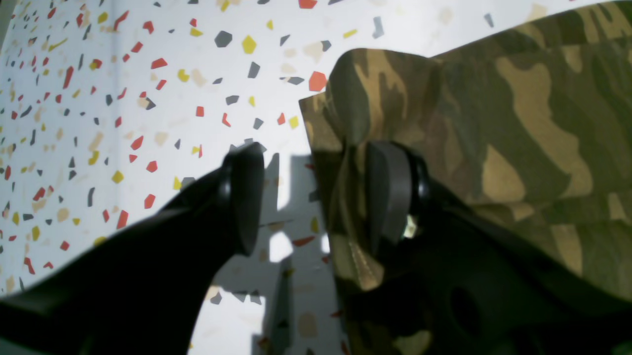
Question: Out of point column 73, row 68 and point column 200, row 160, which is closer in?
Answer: Point column 200, row 160

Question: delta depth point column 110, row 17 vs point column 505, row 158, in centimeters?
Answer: Around 9.4 centimetres

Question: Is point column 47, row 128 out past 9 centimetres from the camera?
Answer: Yes

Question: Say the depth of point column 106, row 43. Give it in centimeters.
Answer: Around 21.7 centimetres

